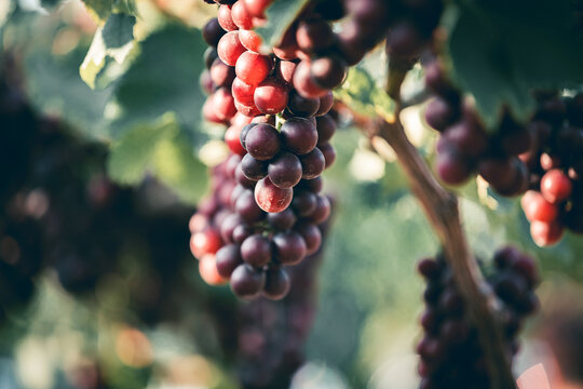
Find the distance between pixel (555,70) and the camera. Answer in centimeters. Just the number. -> 30.5
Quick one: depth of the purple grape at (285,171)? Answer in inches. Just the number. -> 13.3
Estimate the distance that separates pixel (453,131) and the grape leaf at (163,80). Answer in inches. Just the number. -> 11.4
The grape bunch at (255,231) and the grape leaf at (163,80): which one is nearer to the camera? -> grape bunch
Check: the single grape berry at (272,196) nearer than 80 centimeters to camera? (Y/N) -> Y
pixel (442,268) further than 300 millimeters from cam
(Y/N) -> Y
